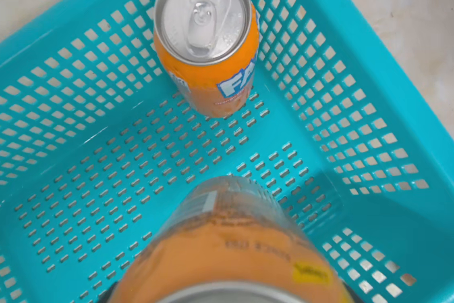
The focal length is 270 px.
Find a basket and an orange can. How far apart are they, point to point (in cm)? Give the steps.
Basket: pixel (6, 195), depth ~ 25.3 cm
Orange can: pixel (208, 34), depth ~ 14.4 cm
Offset across the image ~ 22.0 cm
Depth offset = 25.3 - 14.4 = 10.9 cm
Straight-line distance = sqrt(offset across the image**2 + depth offset**2) = sqrt(22.0**2 + 10.9**2) = 24.6 cm
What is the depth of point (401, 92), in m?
0.149
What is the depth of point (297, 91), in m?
0.222
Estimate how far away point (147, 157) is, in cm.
25.4
